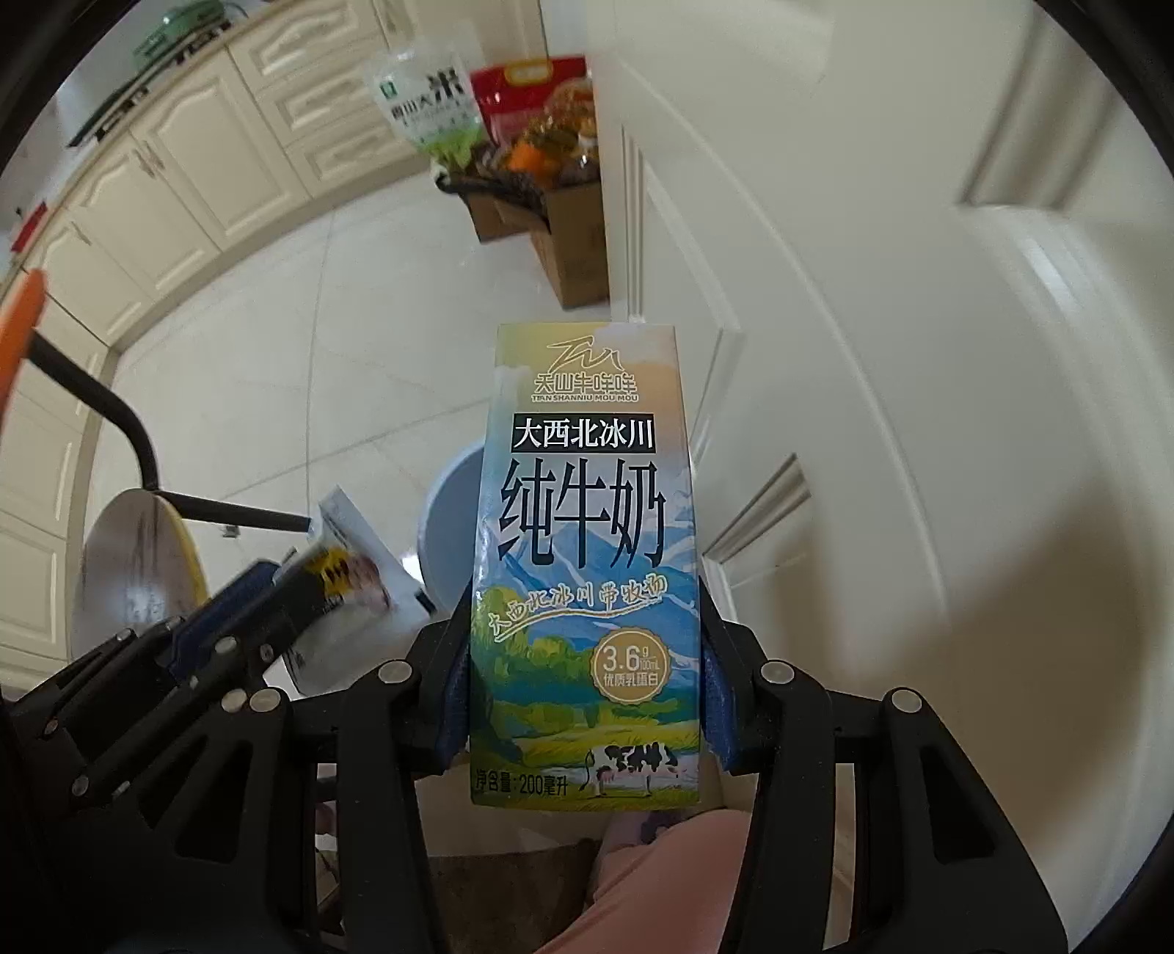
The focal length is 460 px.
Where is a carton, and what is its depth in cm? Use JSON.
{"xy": [585, 643], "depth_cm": 8.9}
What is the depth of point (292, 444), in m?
0.81
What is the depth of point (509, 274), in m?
0.90
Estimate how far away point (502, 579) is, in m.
0.09
